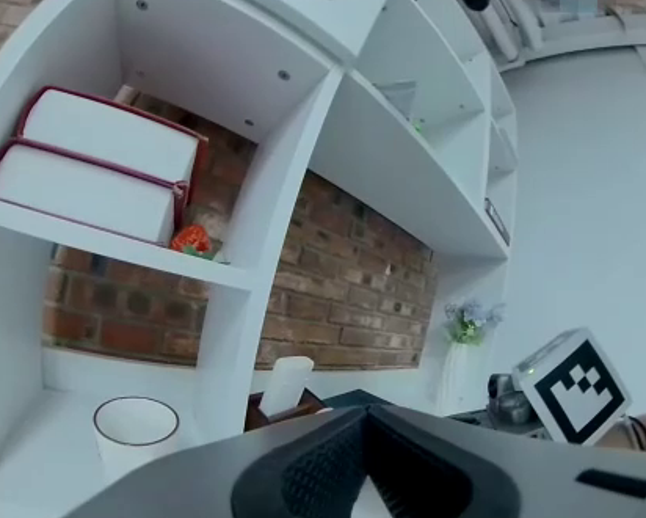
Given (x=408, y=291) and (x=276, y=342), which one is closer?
(x=276, y=342)

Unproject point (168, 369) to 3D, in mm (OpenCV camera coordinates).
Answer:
(-260, 170, 337)

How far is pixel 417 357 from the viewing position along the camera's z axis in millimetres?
843

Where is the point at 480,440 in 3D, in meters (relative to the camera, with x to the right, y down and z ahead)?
(0.053, 0.062, 0.055)

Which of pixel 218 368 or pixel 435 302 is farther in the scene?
pixel 435 302

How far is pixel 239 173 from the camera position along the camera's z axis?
48.7 centimetres

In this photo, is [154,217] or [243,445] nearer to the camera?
[243,445]

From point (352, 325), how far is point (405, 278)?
27.1cm

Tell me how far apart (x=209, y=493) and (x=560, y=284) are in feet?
3.453

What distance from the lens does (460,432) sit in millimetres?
63

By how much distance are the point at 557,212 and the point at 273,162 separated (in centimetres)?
111.1

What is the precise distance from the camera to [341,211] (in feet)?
2.060

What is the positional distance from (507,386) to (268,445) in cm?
18.4

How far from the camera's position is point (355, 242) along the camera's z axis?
65.4 centimetres

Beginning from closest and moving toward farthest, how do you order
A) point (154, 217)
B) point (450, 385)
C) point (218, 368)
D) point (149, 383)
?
point (154, 217), point (218, 368), point (149, 383), point (450, 385)

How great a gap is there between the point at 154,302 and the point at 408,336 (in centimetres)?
77.6

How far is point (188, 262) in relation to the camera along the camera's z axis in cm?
16.9

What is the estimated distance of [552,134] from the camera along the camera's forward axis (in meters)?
0.787

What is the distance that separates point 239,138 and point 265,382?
498 millimetres

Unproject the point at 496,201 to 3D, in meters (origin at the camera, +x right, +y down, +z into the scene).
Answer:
(0.574, -0.215, 0.672)

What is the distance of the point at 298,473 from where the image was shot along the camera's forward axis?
0.057m

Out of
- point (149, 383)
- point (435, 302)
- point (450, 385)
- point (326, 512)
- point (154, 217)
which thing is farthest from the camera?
point (435, 302)

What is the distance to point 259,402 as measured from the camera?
242mm
